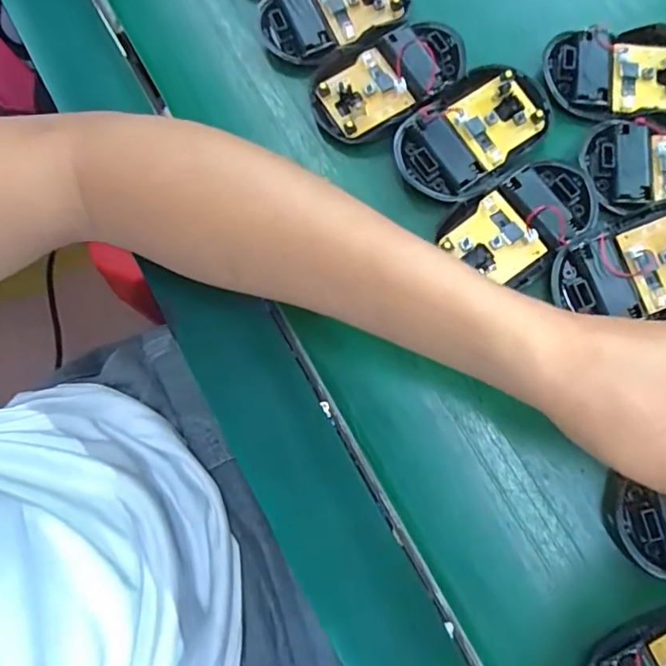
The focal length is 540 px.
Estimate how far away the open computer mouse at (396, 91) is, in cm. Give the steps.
Opposite edges: (315, 120), (460, 38)
Actual span ≈ 9.9 cm
Span in the image = √((460 − 315)² + (120 − 38)²) = 167 px
Distance from the camera = focal length × actual span ÷ span in the image = 540 × 9.9 ÷ 167 = 32.0 cm
